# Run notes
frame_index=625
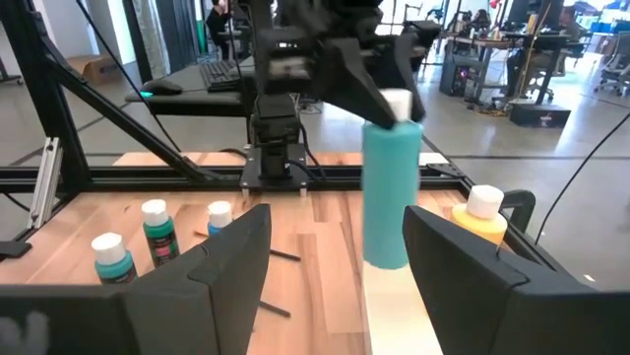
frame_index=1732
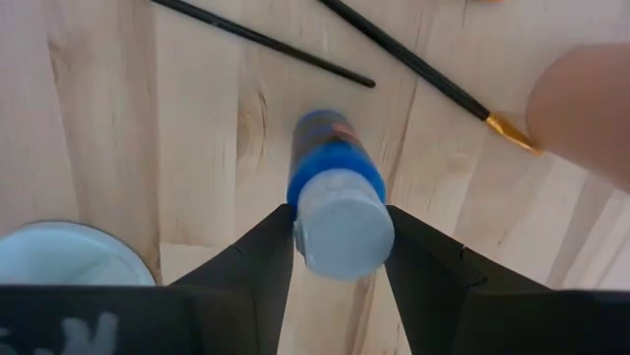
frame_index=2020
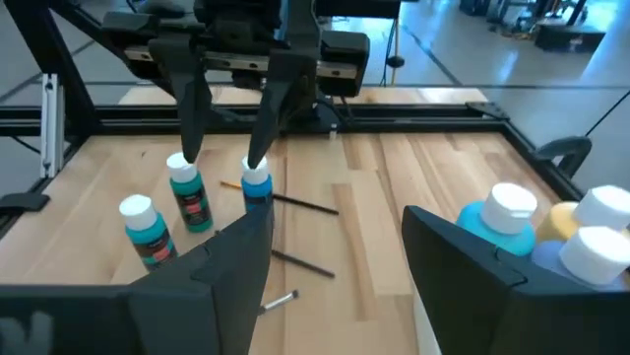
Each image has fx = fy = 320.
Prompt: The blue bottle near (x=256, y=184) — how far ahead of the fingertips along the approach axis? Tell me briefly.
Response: Approximately 8.7in.

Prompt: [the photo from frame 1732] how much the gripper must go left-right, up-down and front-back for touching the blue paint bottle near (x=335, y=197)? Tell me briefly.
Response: The blue paint bottle near (x=335, y=197) is 0.2in left, 0.9in up and 0.9in back.

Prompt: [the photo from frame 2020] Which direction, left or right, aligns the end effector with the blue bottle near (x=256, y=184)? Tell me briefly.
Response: My answer: left.

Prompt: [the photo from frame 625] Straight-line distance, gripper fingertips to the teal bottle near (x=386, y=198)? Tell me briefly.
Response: The fingertips are 6.4in from the teal bottle near (x=386, y=198).

